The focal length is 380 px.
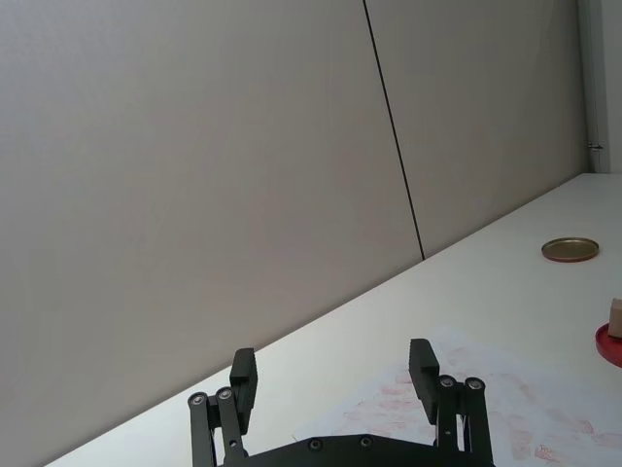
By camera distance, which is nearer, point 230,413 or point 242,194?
point 230,413

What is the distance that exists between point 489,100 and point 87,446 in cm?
74.4

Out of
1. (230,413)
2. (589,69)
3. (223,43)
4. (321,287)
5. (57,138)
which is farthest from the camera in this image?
(589,69)

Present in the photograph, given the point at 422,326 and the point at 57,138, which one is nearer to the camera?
the point at 57,138

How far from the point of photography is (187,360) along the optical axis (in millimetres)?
466

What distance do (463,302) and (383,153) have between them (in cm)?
23.4

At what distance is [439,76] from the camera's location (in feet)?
1.931

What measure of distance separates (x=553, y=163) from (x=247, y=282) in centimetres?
64.3

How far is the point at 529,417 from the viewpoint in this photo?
297mm

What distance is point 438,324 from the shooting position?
446 mm

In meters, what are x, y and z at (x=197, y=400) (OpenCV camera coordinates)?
(-0.047, 0.070, 0.155)

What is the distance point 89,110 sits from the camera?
38.7 cm

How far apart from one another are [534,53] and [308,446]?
782 millimetres

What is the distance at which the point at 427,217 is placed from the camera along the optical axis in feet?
2.022

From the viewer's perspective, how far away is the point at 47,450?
0.406m

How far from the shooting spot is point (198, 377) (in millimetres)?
475

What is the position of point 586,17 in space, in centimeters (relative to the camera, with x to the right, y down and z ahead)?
(51.0, -39.0, 70.7)

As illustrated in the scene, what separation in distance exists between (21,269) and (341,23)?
470 mm

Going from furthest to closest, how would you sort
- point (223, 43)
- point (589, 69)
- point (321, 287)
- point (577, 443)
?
point (589, 69) > point (321, 287) > point (223, 43) > point (577, 443)

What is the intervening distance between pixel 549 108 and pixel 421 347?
734mm

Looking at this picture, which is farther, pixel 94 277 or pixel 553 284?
pixel 553 284

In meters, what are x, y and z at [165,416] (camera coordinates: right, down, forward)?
(-0.164, 0.210, 0.423)

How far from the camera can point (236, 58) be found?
0.447 m
